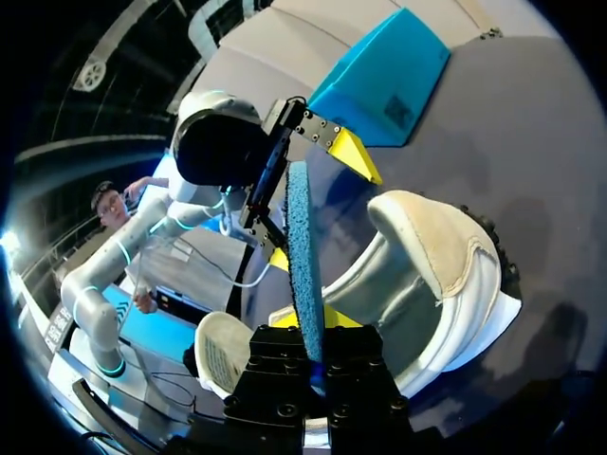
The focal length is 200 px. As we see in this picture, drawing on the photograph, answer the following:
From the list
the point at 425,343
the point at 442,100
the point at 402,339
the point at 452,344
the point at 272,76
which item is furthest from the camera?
the point at 272,76

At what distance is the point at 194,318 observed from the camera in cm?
219.1

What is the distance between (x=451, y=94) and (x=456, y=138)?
11.0cm

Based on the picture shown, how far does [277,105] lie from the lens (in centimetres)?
14.2

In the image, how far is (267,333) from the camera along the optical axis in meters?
0.08

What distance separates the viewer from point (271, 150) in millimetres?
169

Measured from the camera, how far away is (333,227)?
357mm

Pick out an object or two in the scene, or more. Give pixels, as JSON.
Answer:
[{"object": "insole", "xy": [304, 245]}]

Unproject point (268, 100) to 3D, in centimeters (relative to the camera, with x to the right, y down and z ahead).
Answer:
(-40.8, -111.6, 138.7)

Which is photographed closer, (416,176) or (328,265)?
(416,176)

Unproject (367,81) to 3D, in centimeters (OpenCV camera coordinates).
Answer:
(7.0, -21.3, 21.4)

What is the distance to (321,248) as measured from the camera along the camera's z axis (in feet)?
1.19

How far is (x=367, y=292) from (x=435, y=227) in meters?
0.09

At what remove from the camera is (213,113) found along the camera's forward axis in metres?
0.12

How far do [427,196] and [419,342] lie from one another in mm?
154

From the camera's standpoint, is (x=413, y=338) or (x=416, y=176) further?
(x=416, y=176)

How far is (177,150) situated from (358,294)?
0.580 feet

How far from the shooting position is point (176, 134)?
0.399ft
